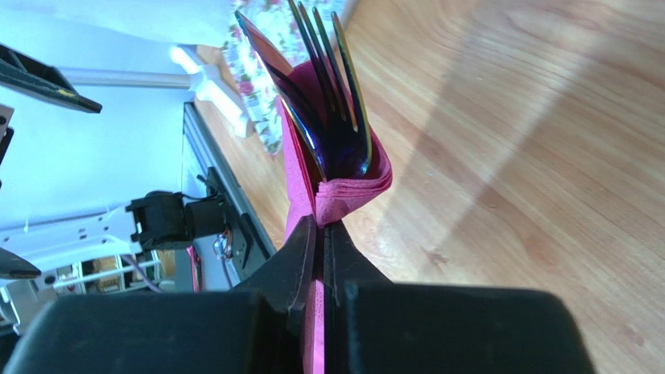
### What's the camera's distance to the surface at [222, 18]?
17 in

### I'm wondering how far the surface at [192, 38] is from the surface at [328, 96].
15 in

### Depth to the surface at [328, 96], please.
5 in

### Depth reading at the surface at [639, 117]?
6 in

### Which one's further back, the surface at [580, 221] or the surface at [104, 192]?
the surface at [104, 192]

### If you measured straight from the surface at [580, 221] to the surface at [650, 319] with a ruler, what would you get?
2 in

